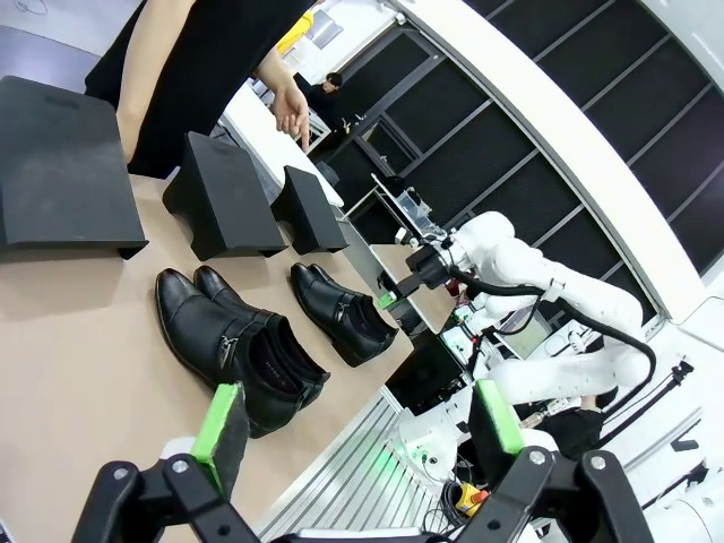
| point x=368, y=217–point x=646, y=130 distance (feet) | 10.6 |
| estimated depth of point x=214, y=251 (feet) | 2.2 |
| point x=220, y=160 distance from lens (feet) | 2.5 |
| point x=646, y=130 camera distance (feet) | 10.7 |
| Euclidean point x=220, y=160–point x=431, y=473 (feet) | 3.1 |
